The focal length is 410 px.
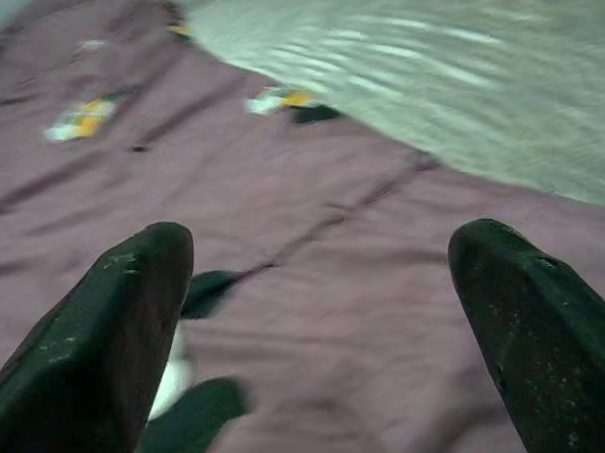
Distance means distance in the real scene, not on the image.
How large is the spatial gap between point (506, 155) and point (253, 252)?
0.193m

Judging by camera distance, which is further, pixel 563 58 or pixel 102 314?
pixel 563 58

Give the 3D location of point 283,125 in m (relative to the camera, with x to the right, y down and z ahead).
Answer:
(-0.017, -0.090, 0.368)

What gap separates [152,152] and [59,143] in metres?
0.203

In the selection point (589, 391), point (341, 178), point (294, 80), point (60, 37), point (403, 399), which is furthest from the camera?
point (60, 37)

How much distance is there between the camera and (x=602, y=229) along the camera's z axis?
0.179 metres

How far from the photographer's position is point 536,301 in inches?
2.68

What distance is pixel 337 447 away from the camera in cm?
14.7

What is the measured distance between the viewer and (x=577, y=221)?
7.34 inches

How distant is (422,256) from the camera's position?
0.653ft

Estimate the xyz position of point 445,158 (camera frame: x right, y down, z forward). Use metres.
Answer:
(0.107, -0.051, 0.308)

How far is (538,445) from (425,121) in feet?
1.055

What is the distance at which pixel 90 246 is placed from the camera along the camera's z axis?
0.981 feet

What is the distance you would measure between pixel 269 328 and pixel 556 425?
0.137 metres

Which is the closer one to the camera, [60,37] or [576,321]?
[576,321]

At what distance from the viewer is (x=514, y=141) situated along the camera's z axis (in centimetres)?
30.3

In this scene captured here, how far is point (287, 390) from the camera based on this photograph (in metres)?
0.161

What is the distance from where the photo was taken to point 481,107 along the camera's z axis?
35.2cm

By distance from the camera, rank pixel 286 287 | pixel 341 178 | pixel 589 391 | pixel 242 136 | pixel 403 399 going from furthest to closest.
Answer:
pixel 242 136 → pixel 341 178 → pixel 286 287 → pixel 403 399 → pixel 589 391

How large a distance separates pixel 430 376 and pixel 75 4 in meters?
1.223

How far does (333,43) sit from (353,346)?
53.1cm

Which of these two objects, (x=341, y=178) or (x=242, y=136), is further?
(x=242, y=136)

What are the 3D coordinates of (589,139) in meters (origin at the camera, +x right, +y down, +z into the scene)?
(0.198, -0.060, 0.284)
